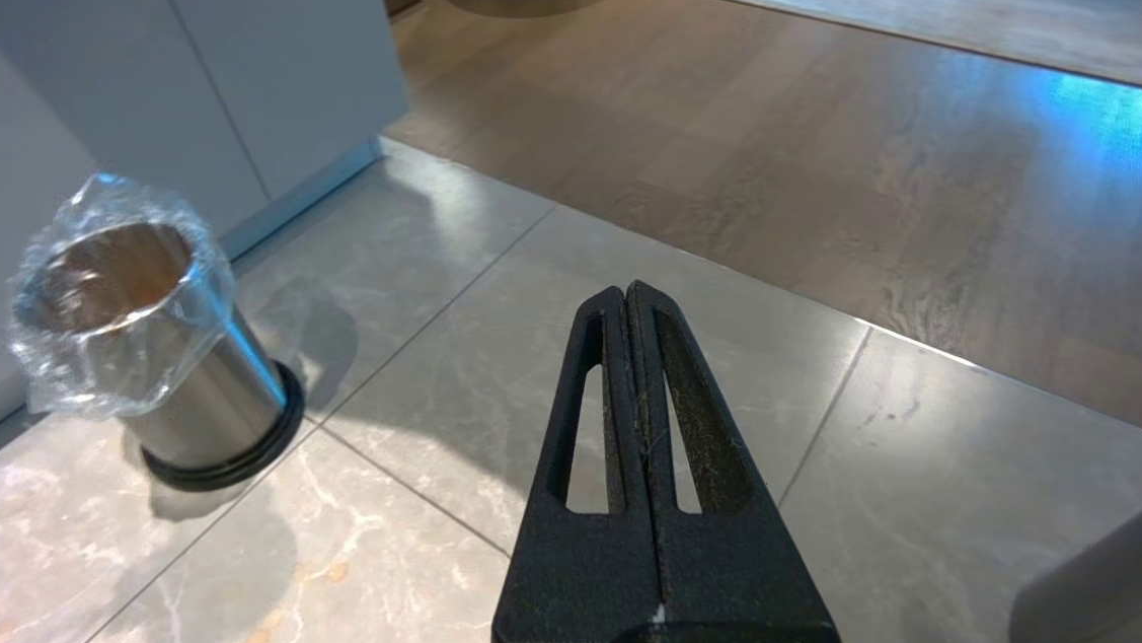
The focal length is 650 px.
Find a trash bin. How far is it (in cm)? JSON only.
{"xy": [132, 342], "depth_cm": 68.2}
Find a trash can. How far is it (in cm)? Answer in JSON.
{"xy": [1114, 623], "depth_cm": 56.2}
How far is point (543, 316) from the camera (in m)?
1.037
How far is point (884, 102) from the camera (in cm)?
139.4
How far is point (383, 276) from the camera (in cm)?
112.0
